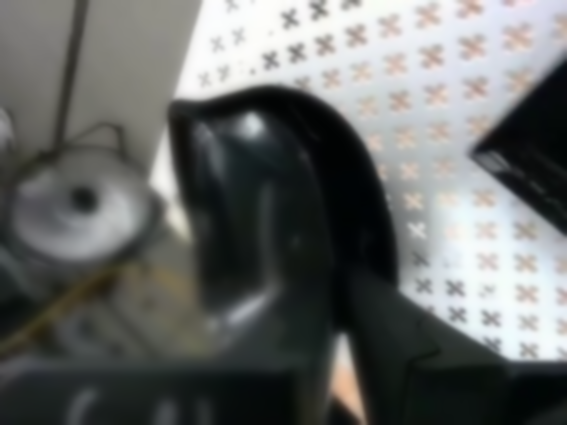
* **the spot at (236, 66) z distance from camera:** 14.7 cm.
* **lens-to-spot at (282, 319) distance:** 7.0 cm.
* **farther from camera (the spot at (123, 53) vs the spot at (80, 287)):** The spot at (80, 287).
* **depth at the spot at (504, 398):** 3.5 cm.
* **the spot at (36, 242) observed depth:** 140.0 cm.
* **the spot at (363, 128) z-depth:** 13.1 cm.
